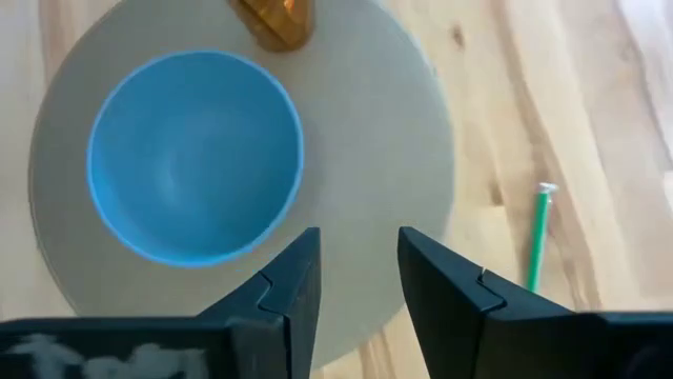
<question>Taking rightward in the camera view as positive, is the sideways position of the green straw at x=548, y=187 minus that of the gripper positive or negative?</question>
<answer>positive</answer>
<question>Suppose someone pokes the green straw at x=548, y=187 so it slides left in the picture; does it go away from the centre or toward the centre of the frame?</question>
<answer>toward the centre</answer>
